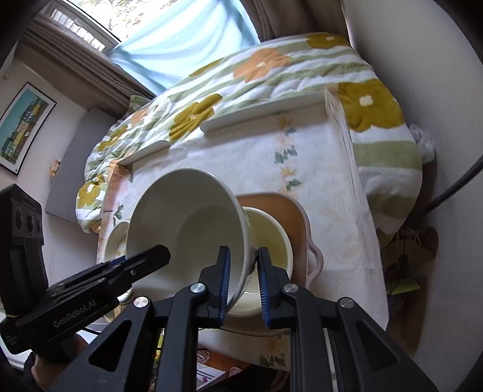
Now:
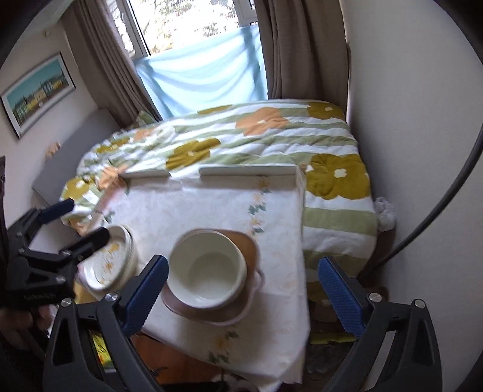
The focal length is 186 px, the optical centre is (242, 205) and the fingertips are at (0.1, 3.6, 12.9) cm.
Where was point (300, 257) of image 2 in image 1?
[363, 213]
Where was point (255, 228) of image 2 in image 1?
[289, 181]
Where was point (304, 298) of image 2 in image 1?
[378, 273]
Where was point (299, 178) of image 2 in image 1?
[331, 103]
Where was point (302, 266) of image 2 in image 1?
[368, 226]
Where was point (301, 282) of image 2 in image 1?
[369, 249]
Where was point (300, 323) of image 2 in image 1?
[373, 307]
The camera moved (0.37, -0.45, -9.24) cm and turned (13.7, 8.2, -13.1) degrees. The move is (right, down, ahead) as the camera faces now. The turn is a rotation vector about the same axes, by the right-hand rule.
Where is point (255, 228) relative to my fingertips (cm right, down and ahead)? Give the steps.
Match in image 1: (289, 181)
Lens distortion: small
Without the rotation = (289, 181) rotated by (-13.7, -8.2, 13.1) degrees = (261, 233)
Disparity in x = 261 - 255 = 6 px, too small to triangulate
Depth ≈ 34.5 cm
Right of the camera = (x - centre x) × depth / focal length = (255 - 242) × 34.5 / 186 = 2.4 cm
Down from the camera = (y - centre y) × depth / focal length = (228 - 205) × 34.5 / 186 = 4.3 cm
From the fingertips = (right, down, depth) - fingertips = (2.4, 4.3, 34.5) - (0.1, 3.6, 12.9) = (2.3, 0.7, 21.6) cm
Between the fingers? no
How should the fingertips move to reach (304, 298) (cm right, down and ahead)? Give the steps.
Match in image 1: (378, 273)
Lens distortion: too large to triangulate
Depth ≈ 20.8 cm
Right of the camera ≈ 8.0 cm
Down from the camera ≈ 12.0 cm
From the fingertips = (right, down, depth) - fingertips = (8.0, 12.0, 20.8) - (0.1, 3.6, 12.9) = (7.9, 8.4, 7.9) cm
Between the fingers? no
